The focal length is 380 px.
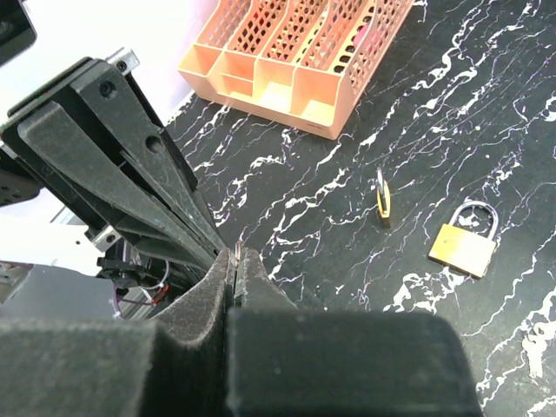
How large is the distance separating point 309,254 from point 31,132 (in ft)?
1.513

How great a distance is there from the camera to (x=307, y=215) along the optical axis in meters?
0.606

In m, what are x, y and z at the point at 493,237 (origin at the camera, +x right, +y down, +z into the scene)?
(0.281, 0.038, 0.506)

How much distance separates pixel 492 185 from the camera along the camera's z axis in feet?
1.748

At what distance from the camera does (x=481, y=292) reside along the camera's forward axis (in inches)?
19.17

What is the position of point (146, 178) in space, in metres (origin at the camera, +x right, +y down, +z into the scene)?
(-0.066, -0.015, 0.186)

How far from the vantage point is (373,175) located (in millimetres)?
594

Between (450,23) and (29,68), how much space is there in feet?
2.253

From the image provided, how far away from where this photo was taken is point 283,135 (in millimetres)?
679

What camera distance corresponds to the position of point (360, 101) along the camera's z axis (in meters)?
0.653

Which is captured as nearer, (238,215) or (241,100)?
(238,215)

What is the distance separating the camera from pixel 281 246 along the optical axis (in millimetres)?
599

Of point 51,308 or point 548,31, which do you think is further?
point 51,308

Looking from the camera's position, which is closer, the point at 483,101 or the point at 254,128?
the point at 483,101

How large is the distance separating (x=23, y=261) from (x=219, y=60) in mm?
456

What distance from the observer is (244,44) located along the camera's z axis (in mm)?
746

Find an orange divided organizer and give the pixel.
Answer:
[298, 61]

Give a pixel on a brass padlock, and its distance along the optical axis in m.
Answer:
(463, 245), 0.501 m

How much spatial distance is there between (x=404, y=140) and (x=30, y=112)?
0.540 m
